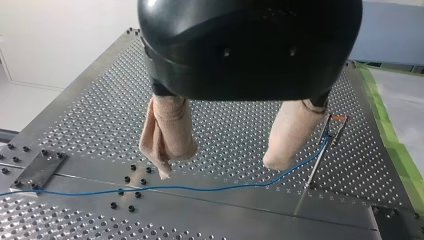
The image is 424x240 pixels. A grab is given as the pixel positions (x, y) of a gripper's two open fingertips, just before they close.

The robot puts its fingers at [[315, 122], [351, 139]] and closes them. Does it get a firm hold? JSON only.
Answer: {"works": true}

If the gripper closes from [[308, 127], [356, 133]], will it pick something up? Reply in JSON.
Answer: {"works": true}

